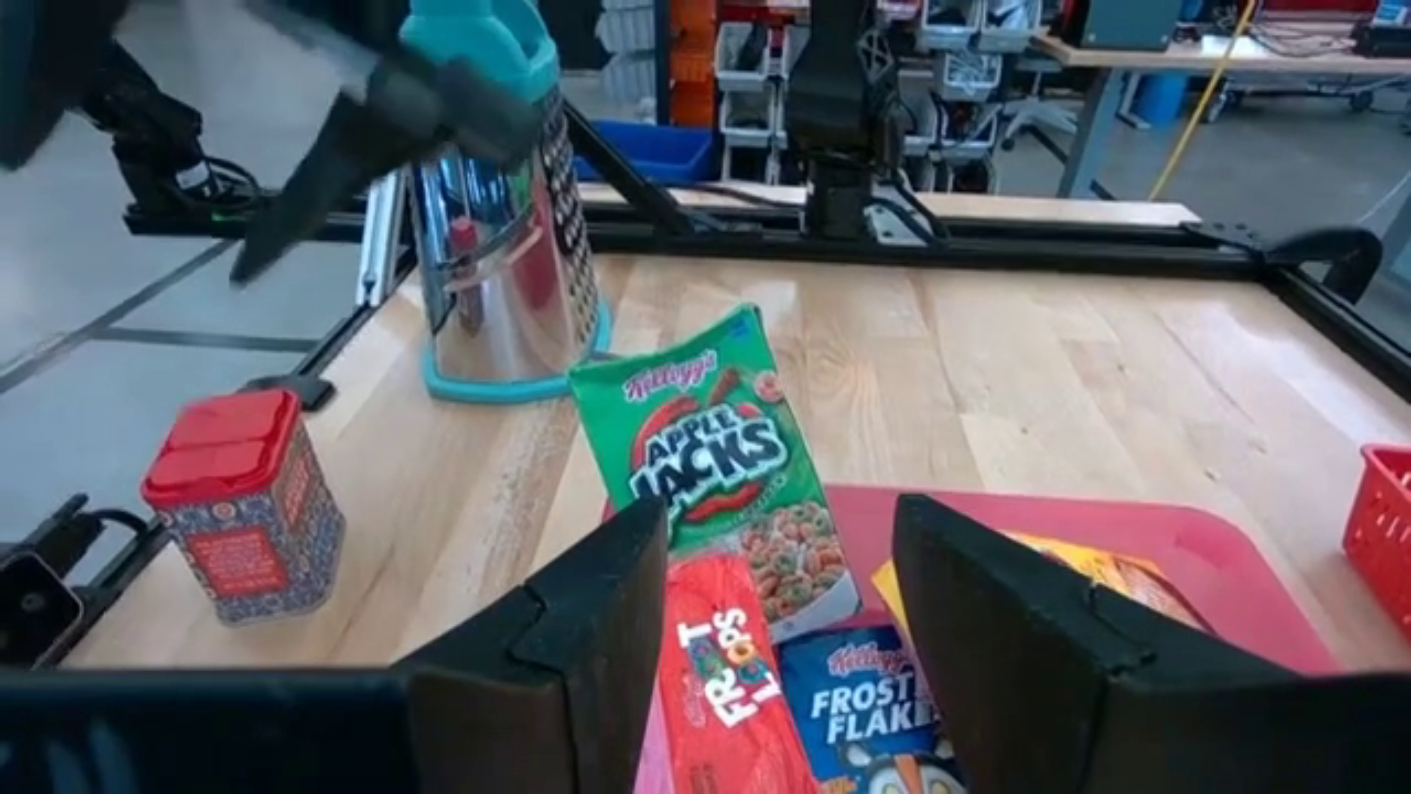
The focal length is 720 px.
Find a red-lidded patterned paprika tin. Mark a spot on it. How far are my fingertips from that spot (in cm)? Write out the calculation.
Where the fingertips would meet: pixel (778, 523), depth ≈ 10.9 cm
Red-lidded patterned paprika tin: pixel (243, 506), depth ≈ 27.9 cm
Forward = object depth − fingertip depth = 27.9 − 10.9 = 17.0 cm
Right of the fingertips ≈ -19.4 cm
Down from the fingertips ≈ 2.3 cm
Total distance = √(forward² + right² + down²) = √(17.0² + (-19.4)² + 2.3²) = 25.9 cm
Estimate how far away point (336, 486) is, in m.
0.386
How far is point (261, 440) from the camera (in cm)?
29.2
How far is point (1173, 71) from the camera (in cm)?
180.2
